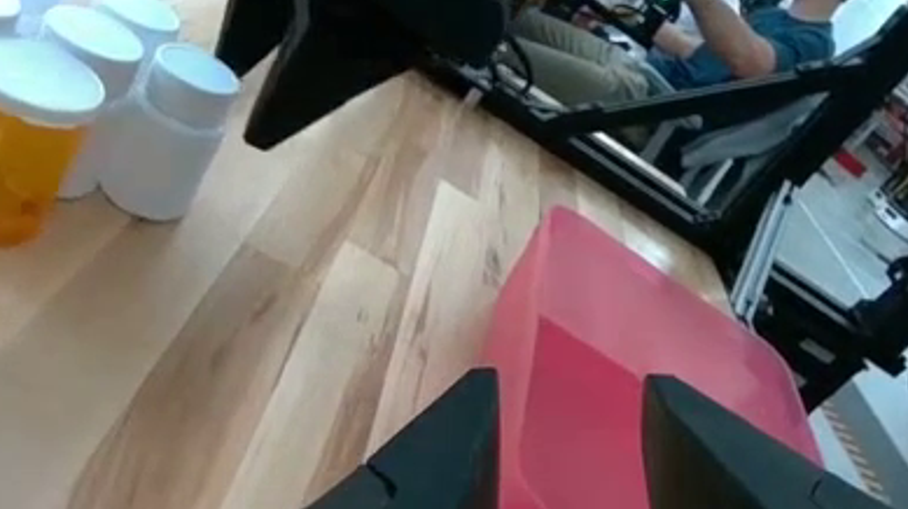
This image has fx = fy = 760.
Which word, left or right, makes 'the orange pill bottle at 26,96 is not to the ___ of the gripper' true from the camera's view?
right

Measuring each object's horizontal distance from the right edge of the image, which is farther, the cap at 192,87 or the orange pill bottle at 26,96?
the orange pill bottle

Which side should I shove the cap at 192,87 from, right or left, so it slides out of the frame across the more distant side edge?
left

